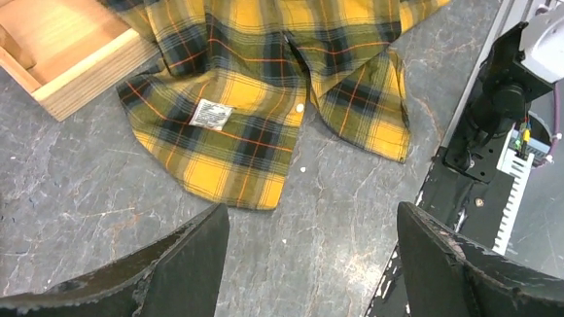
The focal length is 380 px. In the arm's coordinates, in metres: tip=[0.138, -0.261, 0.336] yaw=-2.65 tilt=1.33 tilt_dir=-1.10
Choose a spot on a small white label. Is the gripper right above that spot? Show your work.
Small white label: pixel (212, 115)
Going straight down, the gripper lands at: (290, 297)
Offset right in the picture ≈ -0.109 m
Offset up in the picture ≈ 0.224 m
Picture right, in the arm's axes = (cos(yaw), sin(yaw)) = (cos(-2.65), sin(-2.65)) = (-0.882, -0.472)
Picture up, in the arm's axes = (-sin(yaw), cos(yaw)) = (0.472, -0.882)
Move = offset right * picture right + offset up * picture up = -0.109 * (-0.882, -0.472) + 0.224 * (0.472, -0.882) = (0.202, -0.146) m
Goal = tip + move = (0.138, -0.261) + (0.202, -0.146) = (0.340, -0.407) m
Length of the move = sqrt(0.202^2 + (-0.146)^2) = 0.249 m
Lined up (within 0.02 m)? 0.249 >= 0.02, so no
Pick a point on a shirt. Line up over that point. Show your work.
Shirt: pixel (266, 19)
Going straight down, the gripper lands at: (290, 297)
Offset right in the picture ≈ -0.041 m
Offset up in the picture ≈ 0.336 m
Picture right, in the arm's axes = (cos(yaw), sin(yaw)) = (cos(-2.65), sin(-2.65)) = (-0.882, -0.472)
Picture up, in the arm's axes = (-sin(yaw), cos(yaw)) = (0.472, -0.882)
Move = offset right * picture right + offset up * picture up = -0.041 * (-0.882, -0.472) + 0.336 * (0.472, -0.882) = (0.195, -0.277) m
Goal = tip + move = (0.138, -0.261) + (0.195, -0.277) = (0.333, -0.538) m
Length of the move = sqrt(0.195^2 + (-0.277)^2) = 0.339 m
Already lined up (within 0.02 m)? 0.339 >= 0.02, so no
